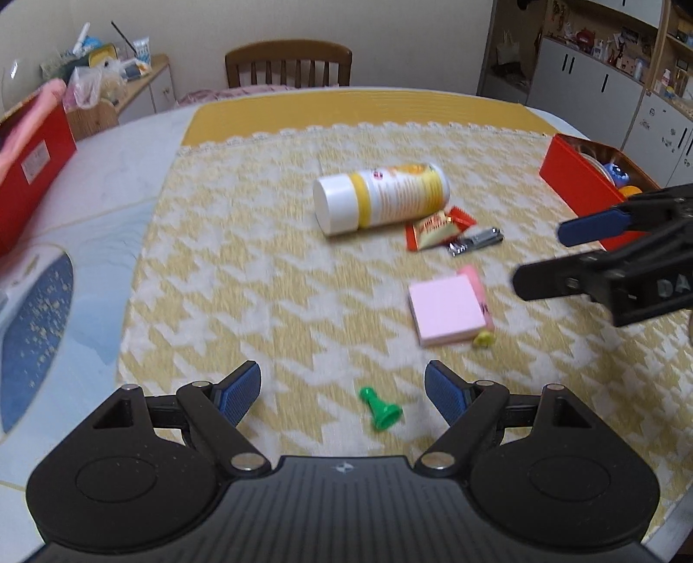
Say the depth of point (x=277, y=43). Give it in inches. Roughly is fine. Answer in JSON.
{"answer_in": 33}

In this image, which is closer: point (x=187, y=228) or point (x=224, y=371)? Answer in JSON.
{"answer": "point (x=224, y=371)"}

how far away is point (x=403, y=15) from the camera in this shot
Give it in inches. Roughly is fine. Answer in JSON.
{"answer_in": 35}

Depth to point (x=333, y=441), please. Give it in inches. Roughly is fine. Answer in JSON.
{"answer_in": 6}

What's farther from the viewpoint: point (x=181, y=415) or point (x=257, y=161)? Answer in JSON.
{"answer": "point (x=257, y=161)"}

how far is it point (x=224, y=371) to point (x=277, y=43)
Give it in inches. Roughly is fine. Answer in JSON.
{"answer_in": 44}

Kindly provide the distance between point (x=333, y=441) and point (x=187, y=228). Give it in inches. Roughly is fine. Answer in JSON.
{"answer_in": 8}

